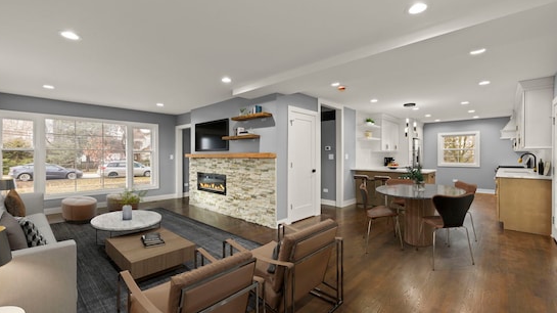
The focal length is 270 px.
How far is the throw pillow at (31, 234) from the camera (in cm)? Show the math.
Edges: (24, 217), (36, 246)
Real size ≈ 25.1 cm
Size in the image = √((36 - 24)² + (246 - 217)²) = 31 px
Depth = focal length · real size / size in the image = 270 · 25.1 / 31 = 218.6 cm
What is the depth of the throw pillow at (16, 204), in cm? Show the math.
Edges: (10, 189), (23, 216)
Real size ≈ 39.5 cm
Size in the image = √((23 - 10)² + (216 - 189)²) = 30 px
Depth = focal length · real size / size in the image = 270 · 39.5 / 30 = 355.5 cm
